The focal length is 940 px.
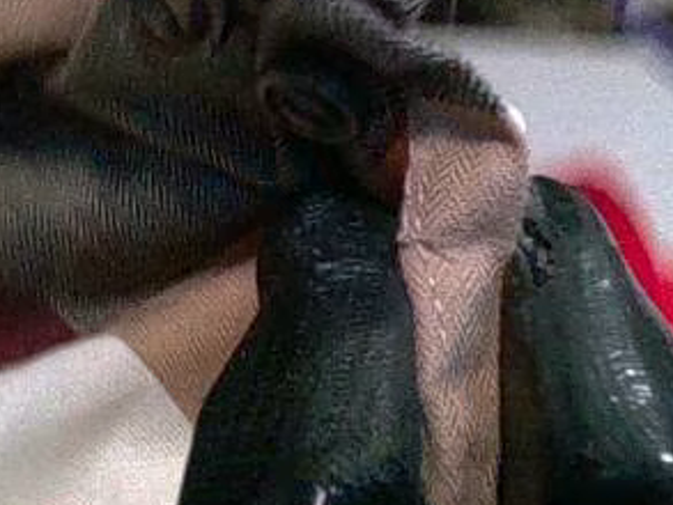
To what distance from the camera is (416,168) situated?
7.3 centimetres

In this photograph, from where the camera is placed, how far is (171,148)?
0.095 metres

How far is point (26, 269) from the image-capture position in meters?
0.102

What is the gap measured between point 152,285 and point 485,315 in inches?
1.64

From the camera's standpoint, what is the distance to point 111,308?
0.330ft

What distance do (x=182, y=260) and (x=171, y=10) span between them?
26 mm

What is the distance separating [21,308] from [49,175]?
0.59 inches

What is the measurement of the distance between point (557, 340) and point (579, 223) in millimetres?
14

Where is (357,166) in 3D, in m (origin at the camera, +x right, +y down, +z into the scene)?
(0.002, -0.007, 0.079)

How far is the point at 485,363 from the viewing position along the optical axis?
0.069m

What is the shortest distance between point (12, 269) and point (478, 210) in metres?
0.055

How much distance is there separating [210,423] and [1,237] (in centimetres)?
5.0

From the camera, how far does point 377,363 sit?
61mm

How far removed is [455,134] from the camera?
72 millimetres

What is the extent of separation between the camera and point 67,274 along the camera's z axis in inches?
3.96

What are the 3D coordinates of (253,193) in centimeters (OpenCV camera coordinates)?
(-0.8, -0.6, 9.3)

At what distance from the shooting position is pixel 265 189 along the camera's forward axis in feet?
0.302

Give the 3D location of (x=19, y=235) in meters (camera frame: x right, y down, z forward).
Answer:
(-0.034, -0.002, 0.101)
